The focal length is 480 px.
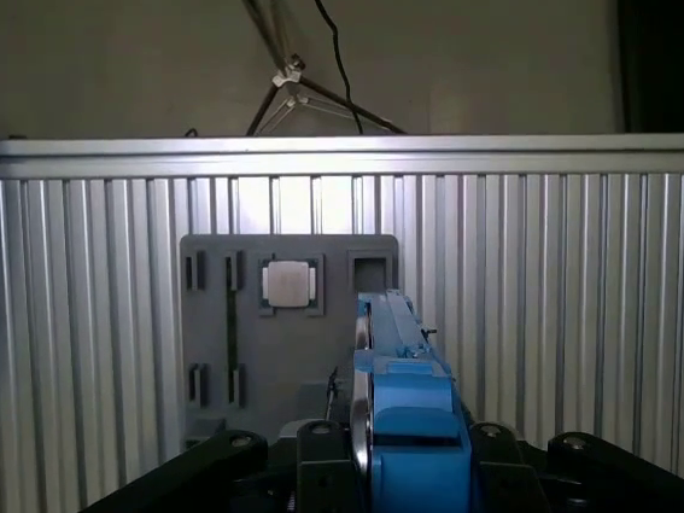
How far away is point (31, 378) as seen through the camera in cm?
46.6

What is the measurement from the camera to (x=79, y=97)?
129.1 cm

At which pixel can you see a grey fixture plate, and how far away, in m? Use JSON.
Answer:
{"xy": [210, 320], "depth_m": 0.455}

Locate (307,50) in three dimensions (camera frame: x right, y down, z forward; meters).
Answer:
(-0.094, -0.551, 1.271)

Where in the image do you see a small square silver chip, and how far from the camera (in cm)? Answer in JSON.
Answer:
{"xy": [291, 283], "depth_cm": 44.6}

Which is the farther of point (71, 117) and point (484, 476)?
point (71, 117)

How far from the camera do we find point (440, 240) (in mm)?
465

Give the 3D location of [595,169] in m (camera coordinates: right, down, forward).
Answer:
(0.250, -0.086, 0.462)

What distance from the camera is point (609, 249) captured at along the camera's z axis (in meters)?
0.46

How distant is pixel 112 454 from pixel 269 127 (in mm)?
922

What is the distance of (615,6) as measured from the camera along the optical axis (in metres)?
1.28

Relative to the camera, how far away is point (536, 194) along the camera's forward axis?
0.46 metres

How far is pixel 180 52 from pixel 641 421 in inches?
51.69

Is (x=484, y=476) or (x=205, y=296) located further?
(x=205, y=296)

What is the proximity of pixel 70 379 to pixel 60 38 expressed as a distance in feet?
3.93

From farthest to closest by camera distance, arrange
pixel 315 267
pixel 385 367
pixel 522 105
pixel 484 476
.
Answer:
pixel 522 105
pixel 315 267
pixel 385 367
pixel 484 476

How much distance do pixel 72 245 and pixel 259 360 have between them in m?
0.21

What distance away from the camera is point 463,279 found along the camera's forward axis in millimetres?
465

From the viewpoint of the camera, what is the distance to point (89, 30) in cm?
128.8
